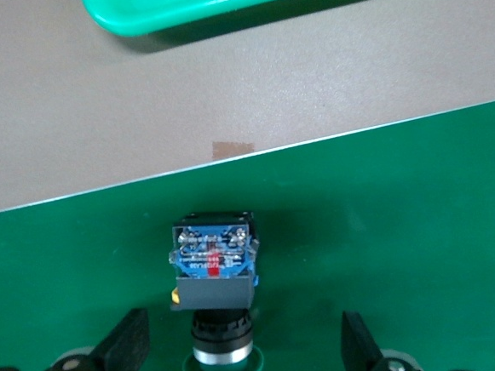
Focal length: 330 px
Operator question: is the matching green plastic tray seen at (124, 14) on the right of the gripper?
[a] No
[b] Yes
[a] No

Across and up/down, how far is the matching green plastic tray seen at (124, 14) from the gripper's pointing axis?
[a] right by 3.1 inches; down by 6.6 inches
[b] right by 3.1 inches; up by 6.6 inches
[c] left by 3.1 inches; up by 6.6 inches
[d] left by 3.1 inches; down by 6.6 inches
[c] left by 3.1 inches; up by 6.6 inches

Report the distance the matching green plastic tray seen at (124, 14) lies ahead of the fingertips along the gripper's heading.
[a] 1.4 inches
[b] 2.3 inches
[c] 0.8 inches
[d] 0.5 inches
[b] 2.3 inches

